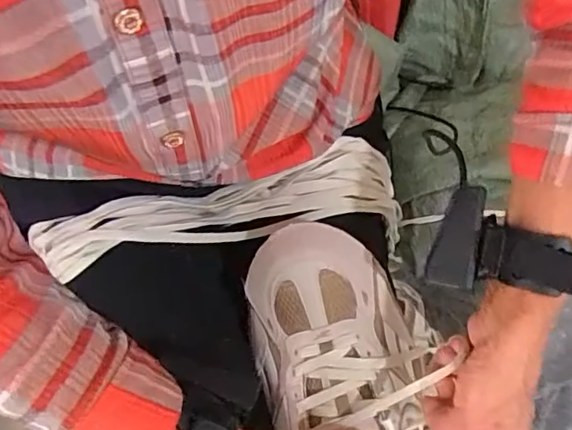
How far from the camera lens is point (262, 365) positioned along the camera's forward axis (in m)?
0.445

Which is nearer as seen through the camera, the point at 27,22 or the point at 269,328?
the point at 27,22

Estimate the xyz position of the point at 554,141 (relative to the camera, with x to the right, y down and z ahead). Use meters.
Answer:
(0.157, -0.043, 0.314)

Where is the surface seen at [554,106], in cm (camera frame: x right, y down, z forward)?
(15.8, -6.3, 31.5)

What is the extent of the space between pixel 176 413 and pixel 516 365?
0.202 m

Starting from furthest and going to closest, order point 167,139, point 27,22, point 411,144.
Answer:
1. point 411,144
2. point 167,139
3. point 27,22

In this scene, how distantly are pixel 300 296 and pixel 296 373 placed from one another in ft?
0.204

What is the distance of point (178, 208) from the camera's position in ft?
1.452

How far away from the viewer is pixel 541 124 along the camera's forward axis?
32.3cm

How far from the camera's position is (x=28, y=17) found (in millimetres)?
215

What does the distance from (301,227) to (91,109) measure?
0.636ft

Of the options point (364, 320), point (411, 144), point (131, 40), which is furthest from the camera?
point (411, 144)

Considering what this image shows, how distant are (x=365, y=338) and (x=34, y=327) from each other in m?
0.234

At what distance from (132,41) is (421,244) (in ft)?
1.669

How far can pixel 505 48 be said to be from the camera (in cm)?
75.3

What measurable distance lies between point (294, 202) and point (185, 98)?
0.592 feet

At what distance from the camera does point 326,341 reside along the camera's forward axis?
40.7 centimetres

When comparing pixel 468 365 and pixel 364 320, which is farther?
pixel 364 320

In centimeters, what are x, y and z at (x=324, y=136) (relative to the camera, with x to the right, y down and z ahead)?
(3.0, -6.2, 42.6)

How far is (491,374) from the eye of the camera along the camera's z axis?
0.332 m

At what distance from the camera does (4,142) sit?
39.8cm

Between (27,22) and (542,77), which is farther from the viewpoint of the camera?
(542,77)

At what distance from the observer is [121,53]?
248mm
